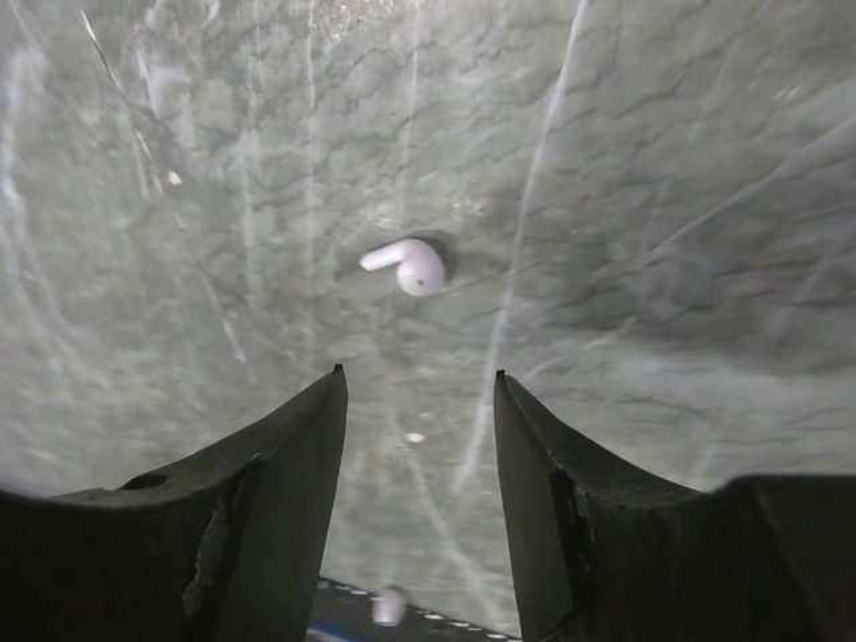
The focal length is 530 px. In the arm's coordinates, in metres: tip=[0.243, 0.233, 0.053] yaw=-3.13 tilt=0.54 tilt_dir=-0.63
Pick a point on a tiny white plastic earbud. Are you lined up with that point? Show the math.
Tiny white plastic earbud: pixel (420, 273)
Going straight down, the gripper lands at: (473, 316)
Error right in the picture ≈ -0.014 m
Error up in the picture ≈ 0.019 m
Picture right, in the arm's axes = (cos(yaw), sin(yaw)) = (cos(-3.13), sin(-3.13)) = (-1.000, -0.012)
Picture up, in the arm's axes = (-sin(yaw), cos(yaw)) = (0.012, -1.000)
Move = error right × picture right + error up × picture up = -0.014 × (-1.000, -0.012) + 0.019 × (0.012, -1.000) = (0.014, -0.019) m
Target = tip + move = (0.243, 0.233) + (0.014, -0.019) = (0.257, 0.214) m
Distance to move = √(0.014² + (-0.019)²) = 0.024 m
Lined up (within 0.02 m)? 0.024 ≥ 0.02, so no
